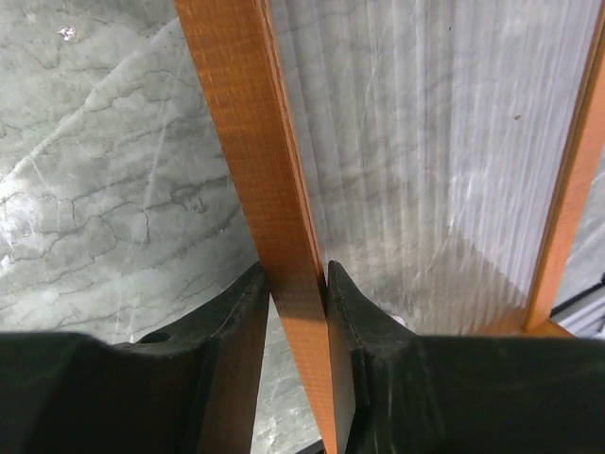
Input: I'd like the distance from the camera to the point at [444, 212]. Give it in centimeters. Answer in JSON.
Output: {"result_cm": 19.1}
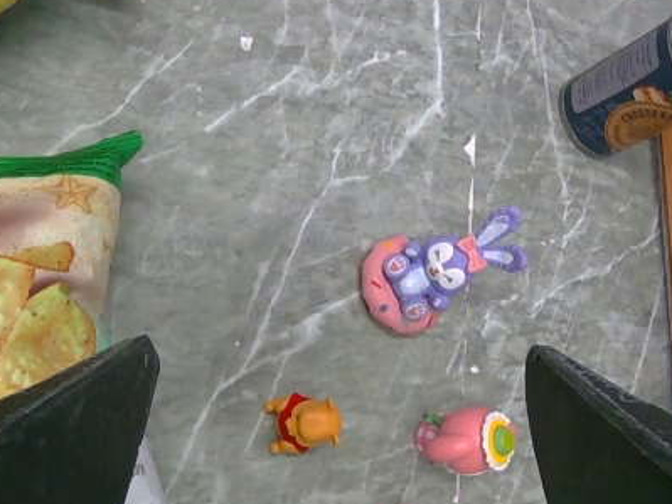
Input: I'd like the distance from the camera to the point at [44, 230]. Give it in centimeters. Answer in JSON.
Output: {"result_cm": 25.9}
